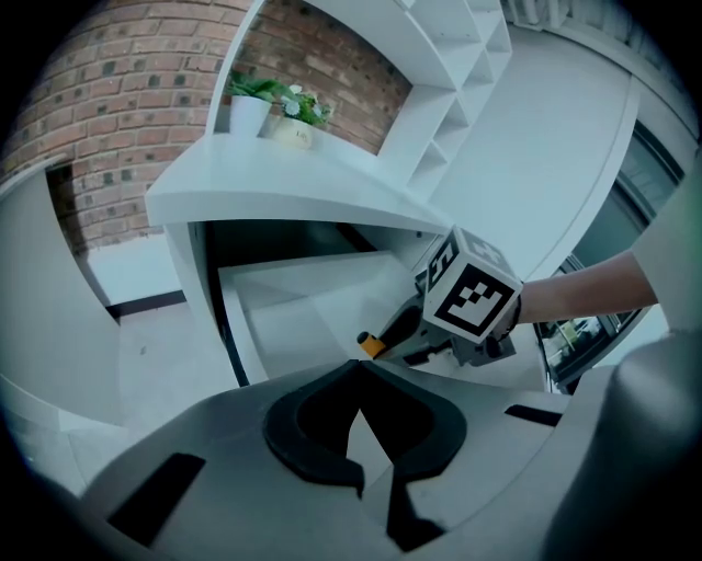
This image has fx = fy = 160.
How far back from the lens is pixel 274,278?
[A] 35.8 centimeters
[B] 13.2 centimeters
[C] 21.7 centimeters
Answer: C
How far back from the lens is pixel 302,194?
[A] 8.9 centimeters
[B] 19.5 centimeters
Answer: A
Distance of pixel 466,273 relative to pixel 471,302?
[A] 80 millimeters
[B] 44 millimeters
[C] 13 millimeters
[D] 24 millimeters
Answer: D
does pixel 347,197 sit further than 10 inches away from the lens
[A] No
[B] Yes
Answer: A
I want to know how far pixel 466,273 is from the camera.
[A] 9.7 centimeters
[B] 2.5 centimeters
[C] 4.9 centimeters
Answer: A
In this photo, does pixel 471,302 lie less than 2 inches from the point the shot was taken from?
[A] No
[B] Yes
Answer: A
